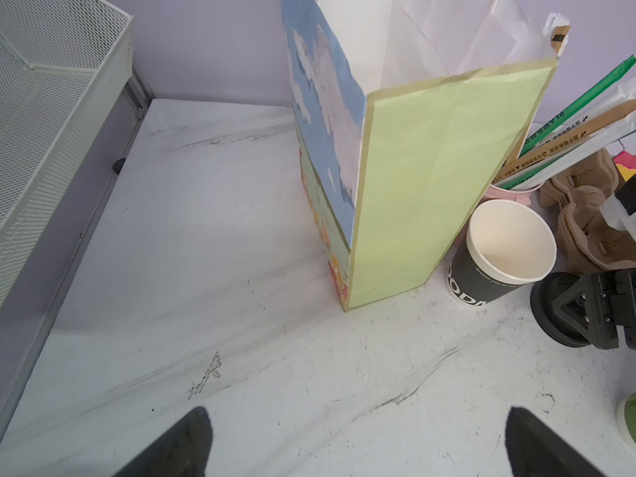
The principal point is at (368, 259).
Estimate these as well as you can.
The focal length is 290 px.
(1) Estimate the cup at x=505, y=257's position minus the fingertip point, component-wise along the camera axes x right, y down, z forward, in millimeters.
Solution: [165, -51, 242]
